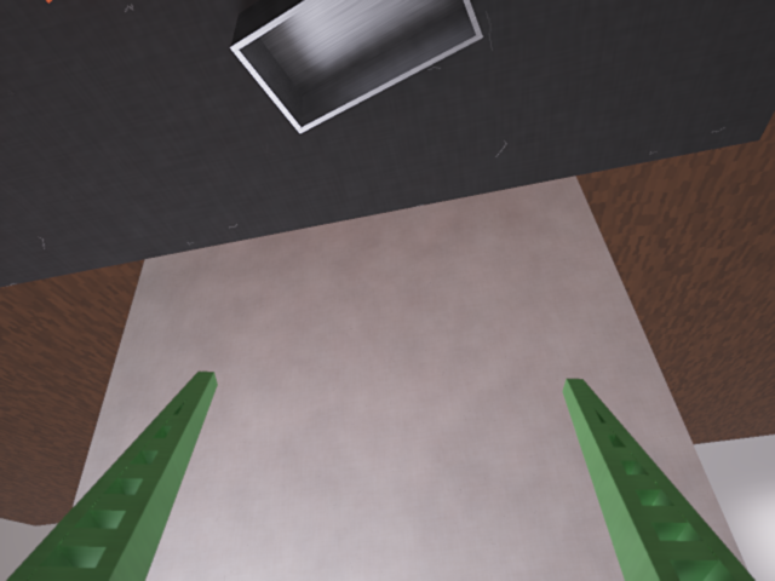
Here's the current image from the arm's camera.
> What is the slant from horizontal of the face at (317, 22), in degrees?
0
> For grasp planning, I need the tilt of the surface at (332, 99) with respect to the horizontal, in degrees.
90
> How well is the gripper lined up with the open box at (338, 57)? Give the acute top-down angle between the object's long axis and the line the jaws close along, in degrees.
28
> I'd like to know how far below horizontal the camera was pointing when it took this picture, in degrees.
36
